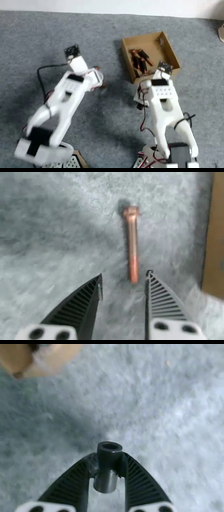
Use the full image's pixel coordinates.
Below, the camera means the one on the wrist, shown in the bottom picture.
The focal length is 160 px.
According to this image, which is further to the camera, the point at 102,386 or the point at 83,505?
the point at 102,386

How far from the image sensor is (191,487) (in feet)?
0.54

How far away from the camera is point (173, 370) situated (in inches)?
5.21

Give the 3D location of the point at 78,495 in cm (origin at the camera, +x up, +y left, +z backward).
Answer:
(-3.6, 2.0, -8.4)

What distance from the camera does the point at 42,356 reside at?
0.10 m

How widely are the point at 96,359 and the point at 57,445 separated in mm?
93

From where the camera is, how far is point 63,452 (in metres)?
0.17

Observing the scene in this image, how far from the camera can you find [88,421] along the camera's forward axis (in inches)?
6.01

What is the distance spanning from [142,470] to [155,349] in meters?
0.10

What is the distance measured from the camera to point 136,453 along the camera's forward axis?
0.521 feet

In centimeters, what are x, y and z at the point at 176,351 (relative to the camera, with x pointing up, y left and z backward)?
(6.1, -4.9, -12.8)

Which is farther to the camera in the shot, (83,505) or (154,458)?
(154,458)

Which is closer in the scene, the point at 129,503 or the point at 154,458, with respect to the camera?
the point at 129,503

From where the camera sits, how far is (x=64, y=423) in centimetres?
15.5

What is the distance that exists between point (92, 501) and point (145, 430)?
103 millimetres

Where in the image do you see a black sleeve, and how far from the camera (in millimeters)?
[106,477], 116 millimeters

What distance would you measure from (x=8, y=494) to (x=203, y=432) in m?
0.23

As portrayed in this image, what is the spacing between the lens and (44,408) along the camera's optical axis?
154mm
